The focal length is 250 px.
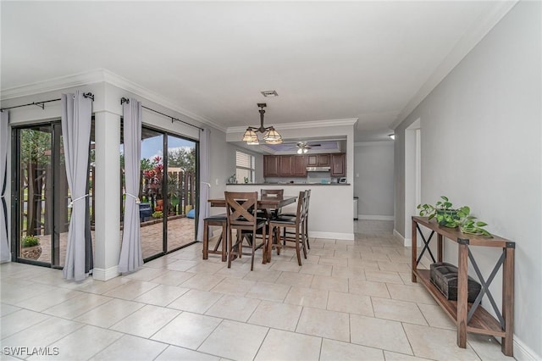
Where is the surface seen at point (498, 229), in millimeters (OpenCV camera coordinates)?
(1642, 352, 1797)

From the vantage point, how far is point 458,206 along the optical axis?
2416 mm

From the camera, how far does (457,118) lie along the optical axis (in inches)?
96.0

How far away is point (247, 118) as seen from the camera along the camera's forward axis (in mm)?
4910

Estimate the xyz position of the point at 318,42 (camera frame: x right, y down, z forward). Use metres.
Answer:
(0.43, -1.23, 2.23)

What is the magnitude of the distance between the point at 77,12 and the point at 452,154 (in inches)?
138

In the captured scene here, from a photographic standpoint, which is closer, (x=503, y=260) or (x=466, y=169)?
(x=503, y=260)

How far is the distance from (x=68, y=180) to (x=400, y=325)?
3750 mm

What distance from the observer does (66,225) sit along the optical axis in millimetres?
3273

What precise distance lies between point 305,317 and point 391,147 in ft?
22.3

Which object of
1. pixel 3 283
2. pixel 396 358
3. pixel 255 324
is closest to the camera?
pixel 396 358

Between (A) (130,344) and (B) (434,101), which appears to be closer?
(A) (130,344)

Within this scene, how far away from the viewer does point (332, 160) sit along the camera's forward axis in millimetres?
7676

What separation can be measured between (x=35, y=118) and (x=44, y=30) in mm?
1807

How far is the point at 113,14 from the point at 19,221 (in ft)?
11.5

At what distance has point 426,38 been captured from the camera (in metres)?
2.17

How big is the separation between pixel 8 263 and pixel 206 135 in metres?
3.40

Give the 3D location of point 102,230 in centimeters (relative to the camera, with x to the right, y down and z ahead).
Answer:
(-198, 59, 292)

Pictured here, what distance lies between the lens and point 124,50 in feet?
7.80

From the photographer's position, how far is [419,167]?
4.31 meters

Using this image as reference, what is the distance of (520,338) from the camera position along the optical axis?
1578mm

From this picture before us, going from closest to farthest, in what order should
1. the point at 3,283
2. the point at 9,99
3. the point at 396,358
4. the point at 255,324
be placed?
the point at 396,358
the point at 255,324
the point at 3,283
the point at 9,99
